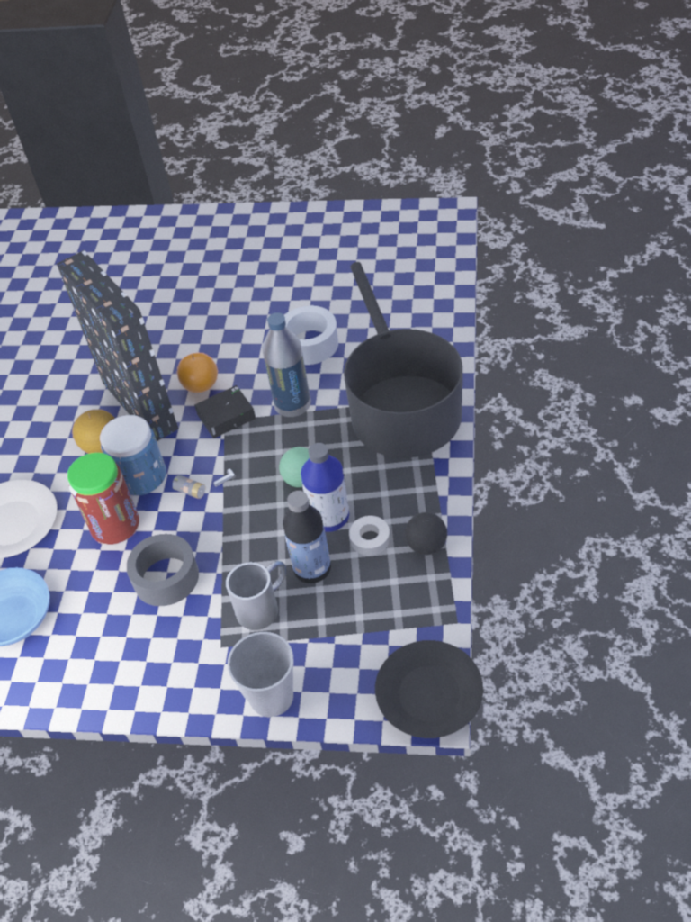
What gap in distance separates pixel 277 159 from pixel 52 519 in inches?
81.31

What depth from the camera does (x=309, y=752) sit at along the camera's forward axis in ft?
6.956

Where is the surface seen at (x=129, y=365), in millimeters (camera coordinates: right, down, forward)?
(-354, -157, 1710)

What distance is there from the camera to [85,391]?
195.7 cm

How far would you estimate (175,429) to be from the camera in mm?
1867

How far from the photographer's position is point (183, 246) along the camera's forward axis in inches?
87.05

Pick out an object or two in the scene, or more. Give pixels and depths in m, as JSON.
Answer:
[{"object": "bottle", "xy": [326, 487], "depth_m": 1.608}]

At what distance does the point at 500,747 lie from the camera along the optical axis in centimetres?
208.8

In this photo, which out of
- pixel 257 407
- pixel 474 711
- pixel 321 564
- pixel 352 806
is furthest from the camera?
pixel 352 806

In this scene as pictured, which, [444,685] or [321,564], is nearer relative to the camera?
[444,685]

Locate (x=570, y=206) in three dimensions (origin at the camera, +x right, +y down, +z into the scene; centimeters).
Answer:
(68.2, -77.0, 316.8)

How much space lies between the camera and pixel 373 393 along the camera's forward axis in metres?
1.877

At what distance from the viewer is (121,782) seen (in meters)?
2.116

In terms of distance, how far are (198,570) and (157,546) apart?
7.6 centimetres

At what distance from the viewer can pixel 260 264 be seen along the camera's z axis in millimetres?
2148

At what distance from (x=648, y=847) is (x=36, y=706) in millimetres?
1146

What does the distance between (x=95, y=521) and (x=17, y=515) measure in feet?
0.630

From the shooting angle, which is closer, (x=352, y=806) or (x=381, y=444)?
(x=381, y=444)
